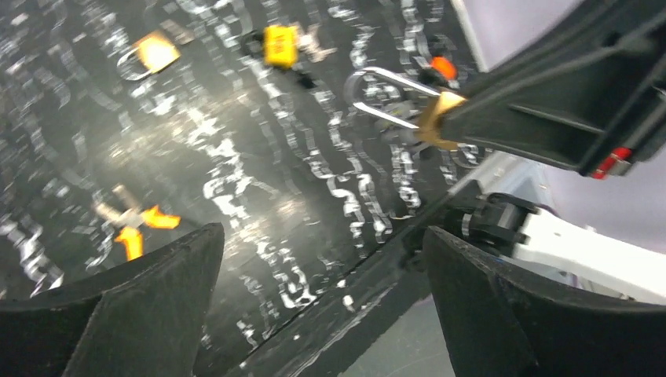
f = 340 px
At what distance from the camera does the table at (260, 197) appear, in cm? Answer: The table at (260, 197) appears at a camera distance of 44.3 cm.
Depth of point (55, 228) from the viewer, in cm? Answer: Measured from the camera, point (55, 228) is 34.5 cm away.
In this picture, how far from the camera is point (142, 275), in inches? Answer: Seen from the camera, point (142, 275) lies at a depth of 3.4 in.
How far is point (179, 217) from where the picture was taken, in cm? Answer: From the viewpoint of this photo, point (179, 217) is 39.5 cm away.
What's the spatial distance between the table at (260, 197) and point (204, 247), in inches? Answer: Straight-line distance, the table at (260, 197) to point (204, 247): 12.6 in.
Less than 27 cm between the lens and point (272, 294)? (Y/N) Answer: N
